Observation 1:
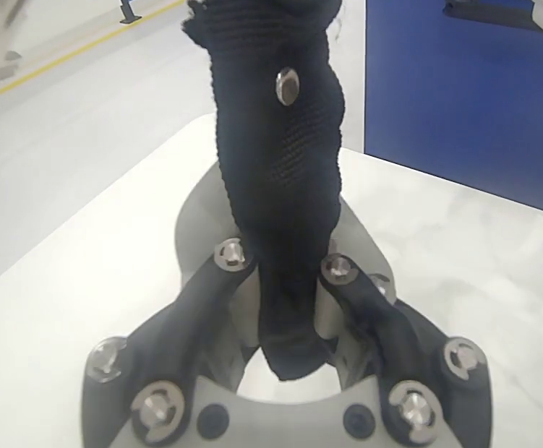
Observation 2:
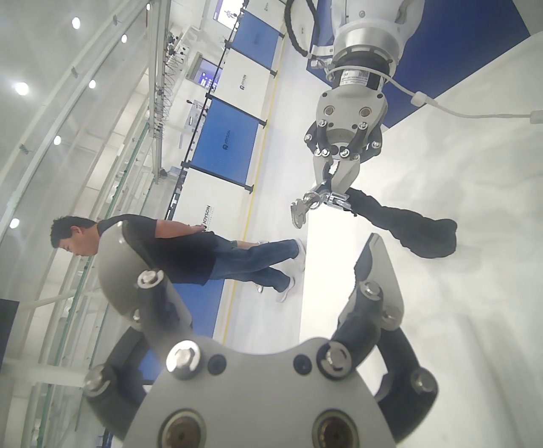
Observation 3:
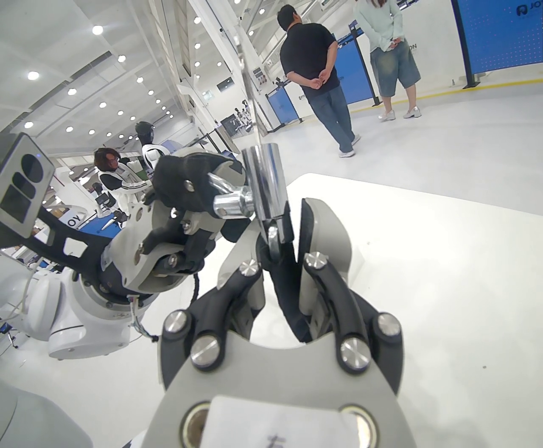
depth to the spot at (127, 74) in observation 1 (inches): 84.7
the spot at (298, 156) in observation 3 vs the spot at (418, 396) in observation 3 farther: spot at (298, 156) in observation 3
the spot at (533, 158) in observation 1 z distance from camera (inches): 18.7
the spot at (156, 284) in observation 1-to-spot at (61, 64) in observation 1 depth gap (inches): 81.7
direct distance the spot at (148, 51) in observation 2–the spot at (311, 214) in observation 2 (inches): 291.4
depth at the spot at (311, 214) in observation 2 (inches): 25.5
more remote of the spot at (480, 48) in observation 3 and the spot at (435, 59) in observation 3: spot at (435, 59) in observation 3
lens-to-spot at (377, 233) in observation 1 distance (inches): 14.1
